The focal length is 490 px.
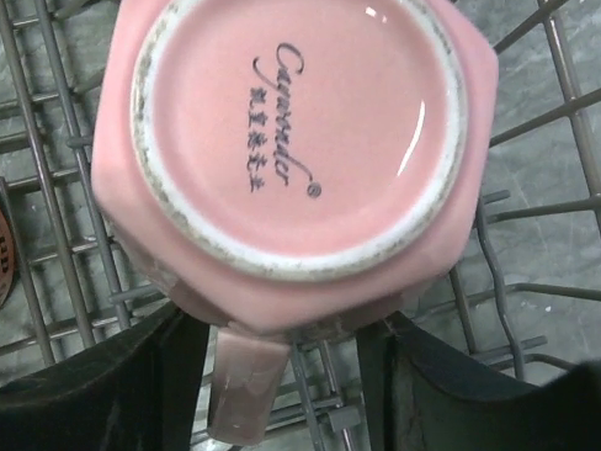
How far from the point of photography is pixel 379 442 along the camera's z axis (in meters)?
0.122

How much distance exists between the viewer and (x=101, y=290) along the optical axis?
0.601ft

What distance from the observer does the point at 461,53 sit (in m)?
0.070

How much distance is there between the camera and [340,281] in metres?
0.071

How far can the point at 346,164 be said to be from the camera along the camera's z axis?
0.230 ft

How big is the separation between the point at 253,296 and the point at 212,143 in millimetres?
23

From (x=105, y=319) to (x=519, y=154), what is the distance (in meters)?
0.180

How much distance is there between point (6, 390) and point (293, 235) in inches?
2.00

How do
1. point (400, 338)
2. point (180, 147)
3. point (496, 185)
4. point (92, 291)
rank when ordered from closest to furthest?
point (180, 147)
point (400, 338)
point (92, 291)
point (496, 185)

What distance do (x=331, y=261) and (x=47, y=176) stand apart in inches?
5.88

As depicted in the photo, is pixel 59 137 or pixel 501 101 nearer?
pixel 59 137

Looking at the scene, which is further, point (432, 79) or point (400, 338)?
point (400, 338)

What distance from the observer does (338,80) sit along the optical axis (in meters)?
0.070

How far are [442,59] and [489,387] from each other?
50mm

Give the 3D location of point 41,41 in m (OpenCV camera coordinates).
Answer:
(-0.099, -0.070, 0.185)

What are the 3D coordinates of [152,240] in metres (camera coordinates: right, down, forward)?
(-0.021, 0.002, 0.069)

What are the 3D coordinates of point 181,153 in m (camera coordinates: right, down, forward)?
(-0.016, -0.010, 0.067)

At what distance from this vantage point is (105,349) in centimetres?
9.3

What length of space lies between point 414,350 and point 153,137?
2.49 inches

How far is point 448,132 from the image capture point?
0.069 metres

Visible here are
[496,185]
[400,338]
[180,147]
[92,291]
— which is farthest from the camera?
[496,185]

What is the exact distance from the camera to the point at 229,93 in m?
0.069

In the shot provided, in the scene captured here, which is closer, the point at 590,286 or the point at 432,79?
the point at 432,79
